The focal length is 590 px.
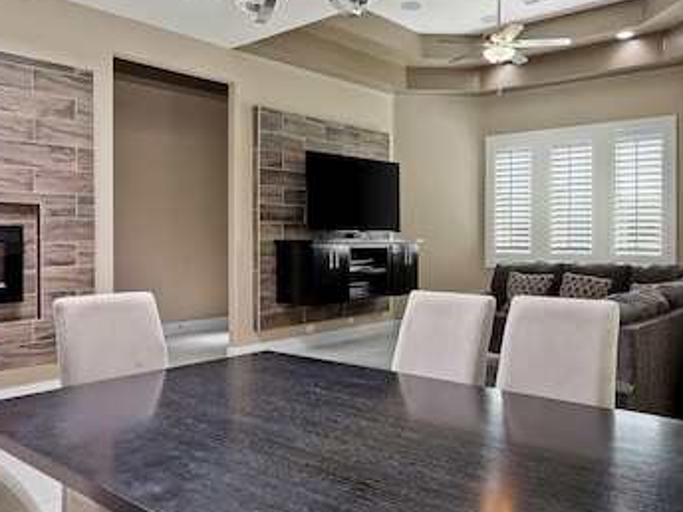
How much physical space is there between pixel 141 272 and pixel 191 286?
0.65 metres

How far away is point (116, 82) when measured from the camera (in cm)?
631

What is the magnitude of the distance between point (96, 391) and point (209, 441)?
0.63m

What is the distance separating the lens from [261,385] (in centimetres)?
192

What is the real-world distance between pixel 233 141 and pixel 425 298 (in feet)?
13.0

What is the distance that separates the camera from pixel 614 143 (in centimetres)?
664

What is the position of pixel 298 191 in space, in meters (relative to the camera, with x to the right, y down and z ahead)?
(-0.44, -0.69, 6.35)

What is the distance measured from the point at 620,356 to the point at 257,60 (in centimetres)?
454

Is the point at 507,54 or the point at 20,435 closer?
the point at 20,435

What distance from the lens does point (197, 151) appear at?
7.08 meters

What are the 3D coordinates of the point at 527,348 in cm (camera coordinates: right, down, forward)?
(65, 32, 203)

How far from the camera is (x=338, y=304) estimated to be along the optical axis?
22.2ft

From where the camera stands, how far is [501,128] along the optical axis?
25.2ft

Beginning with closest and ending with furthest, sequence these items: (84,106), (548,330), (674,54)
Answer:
(548,330) < (84,106) < (674,54)

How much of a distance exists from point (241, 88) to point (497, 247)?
3821mm

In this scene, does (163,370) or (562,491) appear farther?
(163,370)

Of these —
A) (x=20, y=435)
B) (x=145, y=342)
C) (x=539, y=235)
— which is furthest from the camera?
(x=539, y=235)

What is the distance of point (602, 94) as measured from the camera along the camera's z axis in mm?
6799

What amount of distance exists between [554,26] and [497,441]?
6.10 meters

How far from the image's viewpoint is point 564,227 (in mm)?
7027

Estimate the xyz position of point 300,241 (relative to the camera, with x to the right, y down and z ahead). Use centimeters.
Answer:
(-39, -16, 604)

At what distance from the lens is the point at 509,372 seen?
205 cm
